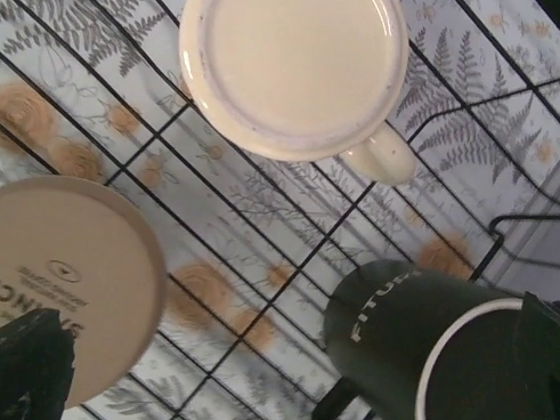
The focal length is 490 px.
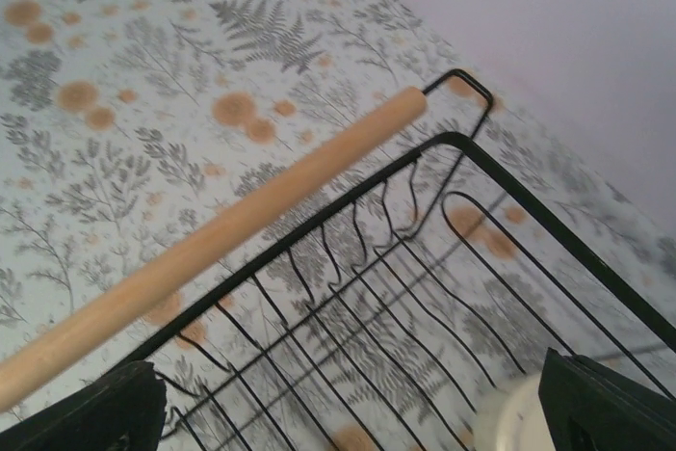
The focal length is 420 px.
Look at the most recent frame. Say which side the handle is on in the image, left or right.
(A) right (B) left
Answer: (B) left
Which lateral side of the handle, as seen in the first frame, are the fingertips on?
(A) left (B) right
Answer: (A) left
